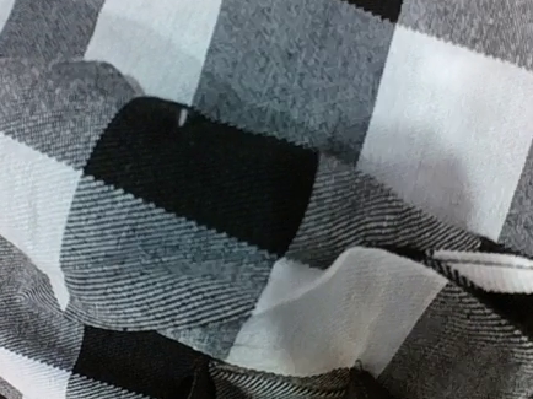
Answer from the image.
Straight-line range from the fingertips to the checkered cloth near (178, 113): 7.0 centimeters.
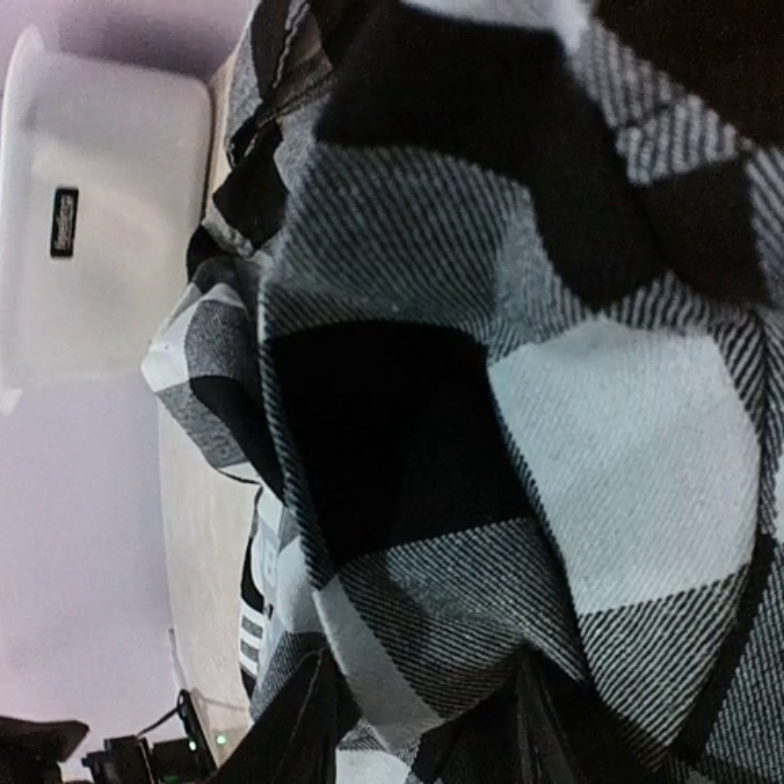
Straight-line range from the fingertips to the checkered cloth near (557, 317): 6.9 centimeters.
